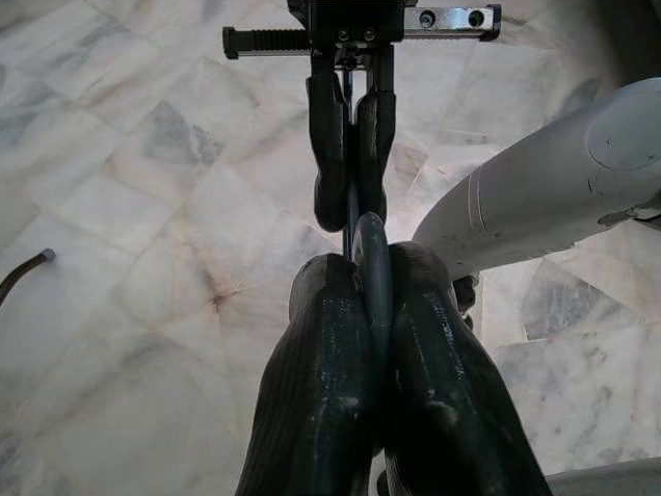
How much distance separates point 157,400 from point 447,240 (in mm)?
728

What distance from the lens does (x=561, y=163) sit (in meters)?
0.278

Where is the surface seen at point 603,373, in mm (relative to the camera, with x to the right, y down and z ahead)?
(547, 252, 832)

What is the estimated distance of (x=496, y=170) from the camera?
33.2cm

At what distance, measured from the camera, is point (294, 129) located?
1068 mm

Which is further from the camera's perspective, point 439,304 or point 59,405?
point 59,405

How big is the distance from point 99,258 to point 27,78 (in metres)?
0.641

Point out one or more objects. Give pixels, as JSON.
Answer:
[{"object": "thin hanger", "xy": [370, 270]}]

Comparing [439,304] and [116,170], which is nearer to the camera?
[439,304]

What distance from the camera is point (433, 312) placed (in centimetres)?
6.7

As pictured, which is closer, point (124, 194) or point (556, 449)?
point (556, 449)

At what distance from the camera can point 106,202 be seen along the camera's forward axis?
102.4 centimetres

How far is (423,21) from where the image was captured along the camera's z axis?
185mm

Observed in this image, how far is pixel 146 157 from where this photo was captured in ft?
3.495

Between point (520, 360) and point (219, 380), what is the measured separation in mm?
613

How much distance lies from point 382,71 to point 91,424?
0.949m

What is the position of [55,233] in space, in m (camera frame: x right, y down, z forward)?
(-0.655, -0.035, 1.000)

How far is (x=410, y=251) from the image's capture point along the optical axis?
8.5 centimetres
